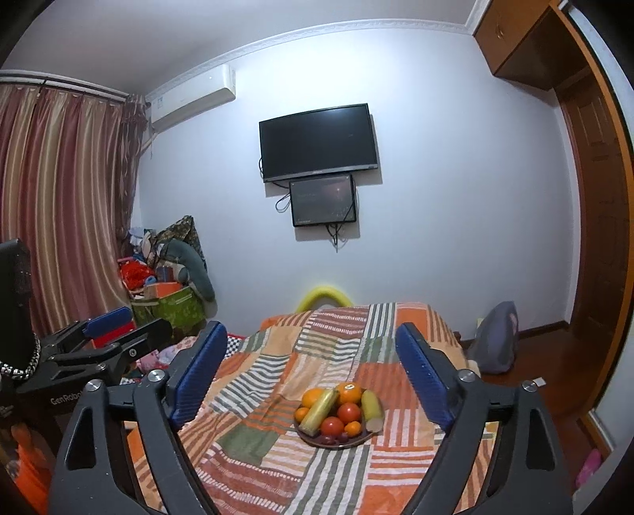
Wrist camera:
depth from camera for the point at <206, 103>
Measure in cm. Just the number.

148

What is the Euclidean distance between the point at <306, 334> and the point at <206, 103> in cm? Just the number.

182

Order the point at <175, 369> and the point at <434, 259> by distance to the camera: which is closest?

point at <175, 369>

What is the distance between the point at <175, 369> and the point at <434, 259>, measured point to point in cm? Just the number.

155

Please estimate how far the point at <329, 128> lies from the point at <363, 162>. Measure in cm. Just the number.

30

